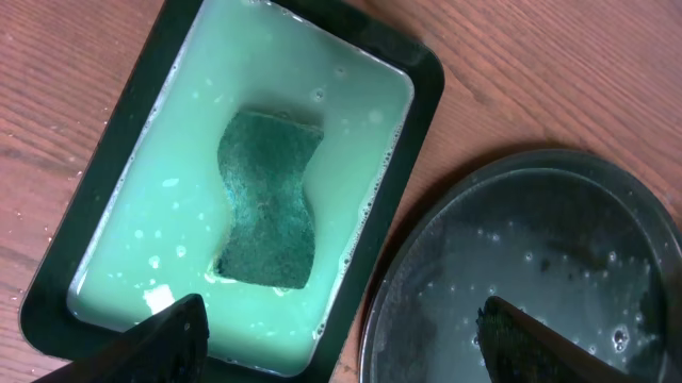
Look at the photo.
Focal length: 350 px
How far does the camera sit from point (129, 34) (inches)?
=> Around 9.3 in.
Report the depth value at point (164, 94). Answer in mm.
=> Around 238 mm.
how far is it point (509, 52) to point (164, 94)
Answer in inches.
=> Around 11.4 in.
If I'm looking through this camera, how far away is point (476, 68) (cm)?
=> Around 30.4 cm.
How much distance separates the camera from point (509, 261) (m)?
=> Around 0.313 m.
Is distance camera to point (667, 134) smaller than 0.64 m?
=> Yes.
